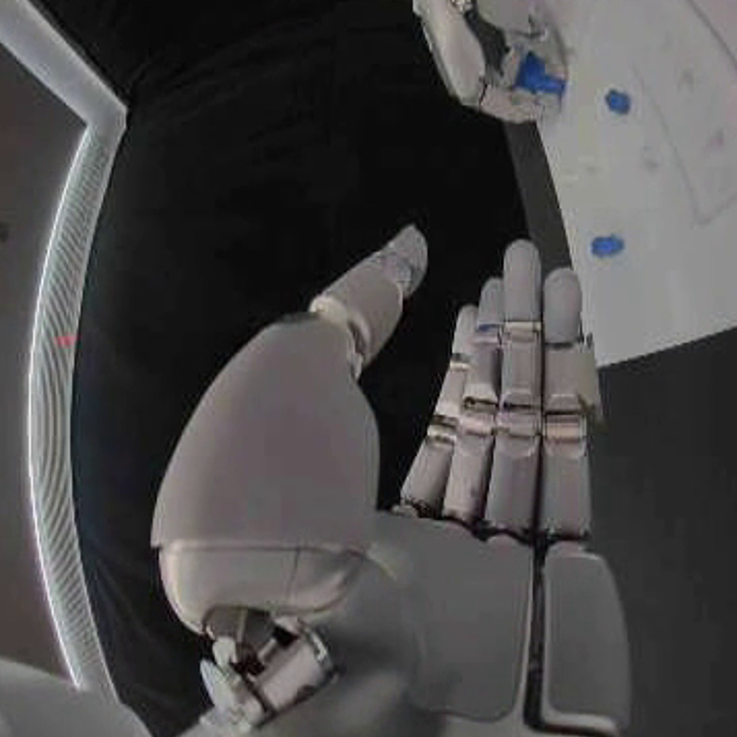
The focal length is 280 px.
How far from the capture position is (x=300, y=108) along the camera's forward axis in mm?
822

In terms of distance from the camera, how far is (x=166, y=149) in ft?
3.075

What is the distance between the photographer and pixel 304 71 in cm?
84.1

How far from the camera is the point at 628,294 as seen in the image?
0.556 ft

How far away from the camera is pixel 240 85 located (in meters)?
0.897

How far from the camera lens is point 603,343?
0.697ft

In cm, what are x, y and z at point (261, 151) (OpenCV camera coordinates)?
(-38.2, -59.8, 83.6)

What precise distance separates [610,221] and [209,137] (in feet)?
4.228

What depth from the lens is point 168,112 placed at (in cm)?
97.0

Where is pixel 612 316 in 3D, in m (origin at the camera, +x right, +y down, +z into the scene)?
(0.220, -0.036, 0.197)

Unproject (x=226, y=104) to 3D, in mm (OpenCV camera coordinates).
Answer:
(-612, -874, 899)

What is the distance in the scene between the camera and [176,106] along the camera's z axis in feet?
3.160

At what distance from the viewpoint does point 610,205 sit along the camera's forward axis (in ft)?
0.566
